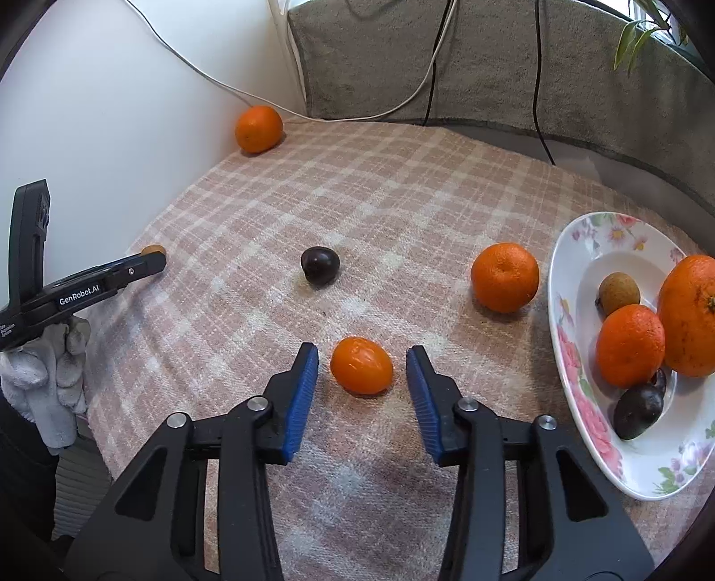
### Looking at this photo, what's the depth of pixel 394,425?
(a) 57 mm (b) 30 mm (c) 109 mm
c

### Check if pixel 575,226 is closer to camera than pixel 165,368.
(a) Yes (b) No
a

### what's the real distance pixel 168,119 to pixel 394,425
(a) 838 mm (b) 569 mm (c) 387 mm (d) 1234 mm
c

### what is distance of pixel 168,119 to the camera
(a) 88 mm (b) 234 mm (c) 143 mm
b

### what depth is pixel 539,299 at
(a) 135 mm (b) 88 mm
a

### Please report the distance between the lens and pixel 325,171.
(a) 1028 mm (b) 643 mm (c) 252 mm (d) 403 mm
c

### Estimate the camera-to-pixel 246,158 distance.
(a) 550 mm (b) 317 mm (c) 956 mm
b

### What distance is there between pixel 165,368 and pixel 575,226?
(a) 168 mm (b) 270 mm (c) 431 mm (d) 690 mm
b

